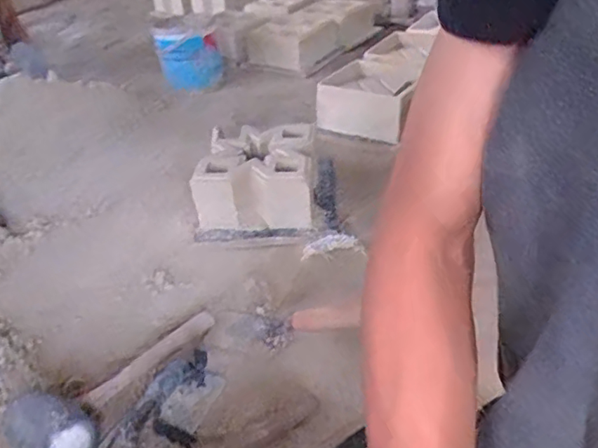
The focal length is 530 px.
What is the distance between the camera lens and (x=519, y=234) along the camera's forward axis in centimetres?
27.0

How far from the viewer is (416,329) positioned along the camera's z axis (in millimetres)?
312

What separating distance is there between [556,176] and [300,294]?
617 millimetres

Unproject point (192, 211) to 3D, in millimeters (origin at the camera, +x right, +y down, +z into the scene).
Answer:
(-201, -24, 1008)

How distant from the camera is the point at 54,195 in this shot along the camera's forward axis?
3.402ft

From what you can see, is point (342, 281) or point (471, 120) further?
point (342, 281)

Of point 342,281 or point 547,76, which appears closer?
point 547,76

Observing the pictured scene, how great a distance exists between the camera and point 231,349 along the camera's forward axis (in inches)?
29.10

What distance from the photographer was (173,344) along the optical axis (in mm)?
724

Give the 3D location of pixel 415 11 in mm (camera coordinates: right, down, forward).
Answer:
(458, -834, 2109)

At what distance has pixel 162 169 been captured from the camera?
1143mm

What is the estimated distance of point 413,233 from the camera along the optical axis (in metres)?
0.32

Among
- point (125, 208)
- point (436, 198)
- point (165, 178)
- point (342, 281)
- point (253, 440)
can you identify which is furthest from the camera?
point (165, 178)

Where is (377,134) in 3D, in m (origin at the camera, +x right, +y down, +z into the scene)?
(0.172, -0.194, 1.167)

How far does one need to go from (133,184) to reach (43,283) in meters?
0.33

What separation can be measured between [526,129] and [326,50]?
64.23 inches

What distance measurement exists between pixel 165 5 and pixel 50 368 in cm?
238.5

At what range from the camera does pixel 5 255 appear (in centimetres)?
90.1

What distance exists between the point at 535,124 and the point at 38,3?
2.60 meters

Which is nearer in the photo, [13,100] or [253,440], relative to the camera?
[253,440]

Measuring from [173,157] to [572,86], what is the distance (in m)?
1.08

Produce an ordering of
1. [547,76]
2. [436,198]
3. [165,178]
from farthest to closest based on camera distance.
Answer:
[165,178]
[436,198]
[547,76]

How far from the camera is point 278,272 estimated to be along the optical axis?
85.8 centimetres
